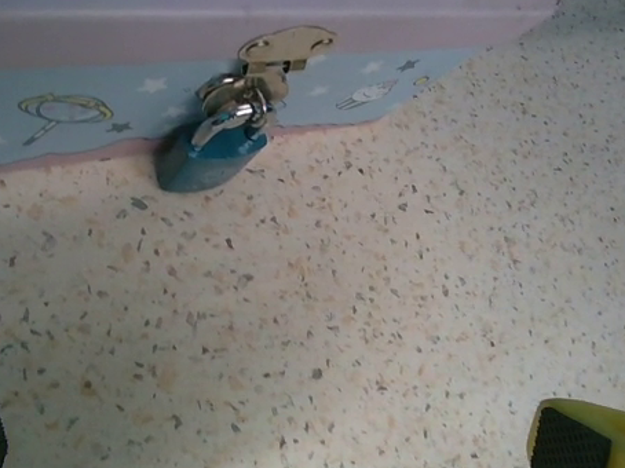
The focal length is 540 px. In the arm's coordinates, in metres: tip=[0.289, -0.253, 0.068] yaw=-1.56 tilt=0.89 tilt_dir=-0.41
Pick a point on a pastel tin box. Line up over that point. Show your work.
Pastel tin box: pixel (22, 24)
Where the gripper would land: (166, 418)
Gap right in the picture ≈ -0.046 m
Gap up in the picture ≈ 0.056 m
Picture right, in the arm's axes = (cos(yaw), sin(yaw)) = (cos(-1.56), sin(-1.56)) = (0.011, -1.000)
Picture up, in the arm's axes = (-sin(yaw), cos(yaw)) = (1.000, 0.011)
Move = gap right × picture right + gap up × picture up = -0.046 × (0.011, -1.000) + 0.056 × (1.000, 0.011) = (0.055, 0.047) m
Target = tip + move = (0.289, -0.253) + (0.055, 0.047) = (0.344, -0.206) m
Distance to move = √(0.055² + 0.047²) = 0.072 m
Lined up before the move (within 0.02 m)? 0.072 ≥ 0.02, so no
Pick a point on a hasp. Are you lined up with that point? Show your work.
Hasp: pixel (282, 44)
Where the gripper would land: (166, 418)
Gap right in the picture ≈ 0.000 m
Gap up in the picture ≈ 0.072 m
Picture right, in the arm's axes = (cos(yaw), sin(yaw)) = (cos(-1.56), sin(-1.56)) = (0.011, -1.000)
Picture up, in the arm's axes = (-sin(yaw), cos(yaw)) = (1.000, 0.011)
Move = gap right × picture right + gap up × picture up = 0.000 × (0.011, -1.000) + 0.072 × (1.000, 0.011) = (0.072, 0.001) m
Target = tip + move = (0.289, -0.253) + (0.072, 0.001) = (0.361, -0.252) m
Distance to move = √(0.072² + 0.001²) = 0.072 m
Lined up (within 0.02 m)? 0.072 ≥ 0.02, so no
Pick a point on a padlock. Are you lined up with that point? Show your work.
Padlock: pixel (215, 156)
Where the gripper would land: (166, 418)
Gap right in the picture ≈ 0.002 m
Gap up in the picture ≈ 0.065 m
Picture right, in the arm's axes = (cos(yaw), sin(yaw)) = (cos(-1.56), sin(-1.56)) = (0.011, -1.000)
Picture up, in the arm's axes = (-sin(yaw), cos(yaw)) = (1.000, 0.011)
Move = gap right × picture right + gap up × picture up = 0.002 × (0.011, -1.000) + 0.065 × (1.000, 0.011) = (0.065, -0.001) m
Target = tip + move = (0.289, -0.253) + (0.065, -0.001) = (0.354, -0.254) m
Distance to move = √(0.065² + (-0.001)²) = 0.065 m
Lined up (within 0.02 m)? 0.065 ≥ 0.02, so no
